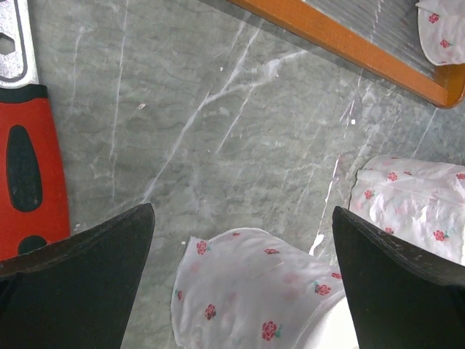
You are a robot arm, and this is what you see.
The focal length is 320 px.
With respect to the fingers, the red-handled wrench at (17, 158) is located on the left.
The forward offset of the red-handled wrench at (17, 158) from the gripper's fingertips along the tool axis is 0.6 in.
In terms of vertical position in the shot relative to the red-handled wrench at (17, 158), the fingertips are further down.
